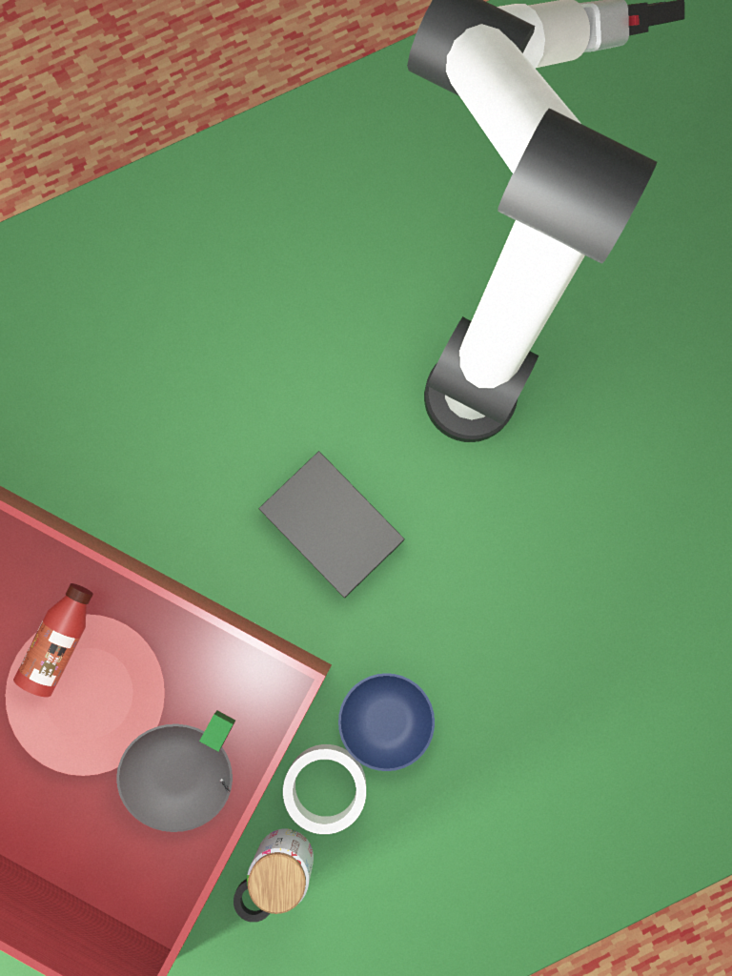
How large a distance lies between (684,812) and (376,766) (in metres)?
0.39

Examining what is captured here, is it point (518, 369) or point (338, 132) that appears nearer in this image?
point (518, 369)

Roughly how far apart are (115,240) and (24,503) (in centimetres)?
36.9

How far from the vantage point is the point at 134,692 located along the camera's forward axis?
137.1 centimetres

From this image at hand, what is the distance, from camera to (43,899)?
1.29 meters

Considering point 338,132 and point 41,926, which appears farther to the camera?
point 338,132

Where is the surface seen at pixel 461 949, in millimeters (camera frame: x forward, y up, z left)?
(1346, -560, -116)

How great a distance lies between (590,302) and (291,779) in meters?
0.70

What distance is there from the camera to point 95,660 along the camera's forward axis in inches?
54.18

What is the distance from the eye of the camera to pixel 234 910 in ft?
4.43

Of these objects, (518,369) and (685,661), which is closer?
(518,369)

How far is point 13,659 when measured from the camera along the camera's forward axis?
1381 mm

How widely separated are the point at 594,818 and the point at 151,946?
1.823 feet

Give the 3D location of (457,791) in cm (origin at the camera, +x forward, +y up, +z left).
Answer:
(136.6, -37.4, -11.2)

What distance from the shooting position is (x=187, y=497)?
140.4 centimetres

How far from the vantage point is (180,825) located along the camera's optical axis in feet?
4.40

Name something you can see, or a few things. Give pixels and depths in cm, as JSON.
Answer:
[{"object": "box", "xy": [332, 524], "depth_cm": 135.0}, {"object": "bowl", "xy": [173, 779], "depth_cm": 135.6}]

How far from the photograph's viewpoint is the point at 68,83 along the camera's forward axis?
2.29m
